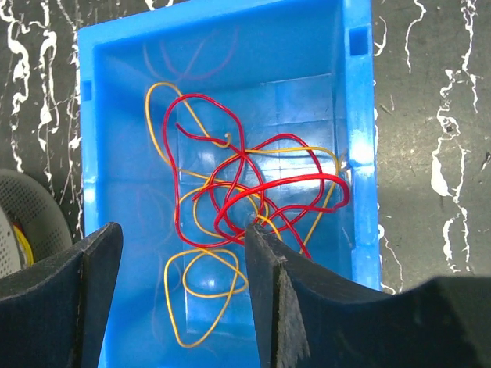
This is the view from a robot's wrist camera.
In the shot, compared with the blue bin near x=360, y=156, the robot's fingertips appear lower.
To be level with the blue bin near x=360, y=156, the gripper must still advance 2.0 centimetres.
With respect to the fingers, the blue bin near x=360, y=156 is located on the right.
